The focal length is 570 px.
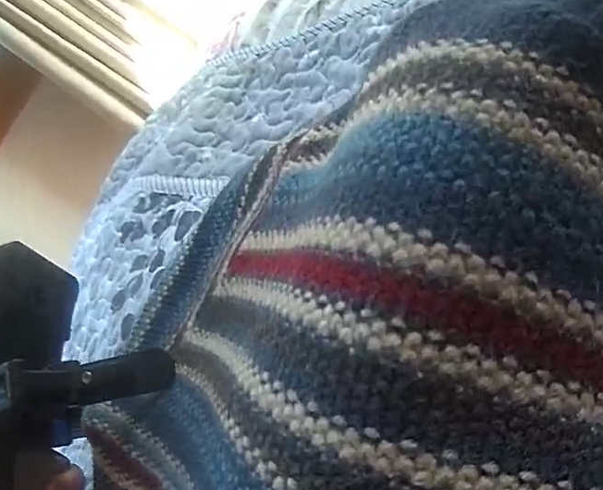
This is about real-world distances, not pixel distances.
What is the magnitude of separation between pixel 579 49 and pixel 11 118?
4.391 feet

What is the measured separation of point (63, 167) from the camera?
126.3 centimetres

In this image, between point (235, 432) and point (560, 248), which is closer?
point (560, 248)

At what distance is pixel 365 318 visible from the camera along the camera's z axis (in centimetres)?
12.1

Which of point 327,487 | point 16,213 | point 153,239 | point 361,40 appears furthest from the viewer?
point 16,213

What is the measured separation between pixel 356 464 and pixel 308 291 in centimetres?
4.3

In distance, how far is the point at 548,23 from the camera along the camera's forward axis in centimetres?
12.5

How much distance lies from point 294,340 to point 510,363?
5.1cm

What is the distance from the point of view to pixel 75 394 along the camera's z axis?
0.235 metres

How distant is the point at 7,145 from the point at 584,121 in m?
1.337

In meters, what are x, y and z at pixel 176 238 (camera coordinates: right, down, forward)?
(-0.099, -0.008, 0.443)

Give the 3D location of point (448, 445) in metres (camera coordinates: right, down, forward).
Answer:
(0.029, 0.041, 0.107)

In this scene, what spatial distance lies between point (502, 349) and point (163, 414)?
7.11 inches

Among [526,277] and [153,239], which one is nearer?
[526,277]

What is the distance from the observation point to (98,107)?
1182 millimetres

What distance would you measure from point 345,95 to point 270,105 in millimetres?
102

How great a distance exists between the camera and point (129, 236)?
0.501m

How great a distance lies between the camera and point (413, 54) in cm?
14.4

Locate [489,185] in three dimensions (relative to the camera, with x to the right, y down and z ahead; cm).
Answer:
(4.0, -1.4, 11.9)

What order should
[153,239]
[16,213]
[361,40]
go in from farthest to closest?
[16,213] → [153,239] → [361,40]

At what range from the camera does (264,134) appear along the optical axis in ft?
1.493

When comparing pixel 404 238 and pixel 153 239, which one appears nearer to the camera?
pixel 404 238

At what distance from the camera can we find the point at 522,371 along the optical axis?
11.1cm
